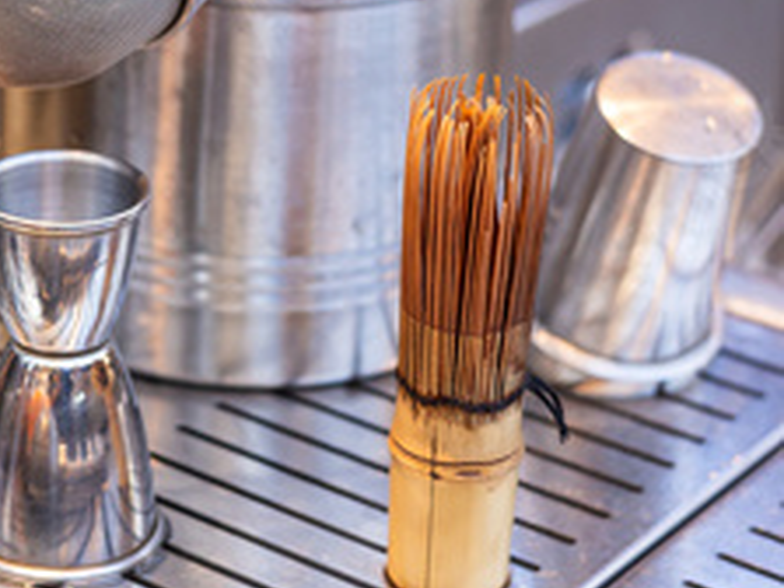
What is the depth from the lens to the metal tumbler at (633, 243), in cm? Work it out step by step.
Opposite edges: (678, 54), (609, 395)
Real size parallel to the image plane ≈ 14.7 cm
Size in pixels = sqrt((678 - 609)^2 + (395 - 54)^2) = 348 px
Focal length ≈ 2370 px
Depth = focal length * real size / size in pixels = 2370 * 14.7 / 348 = 100.1 cm
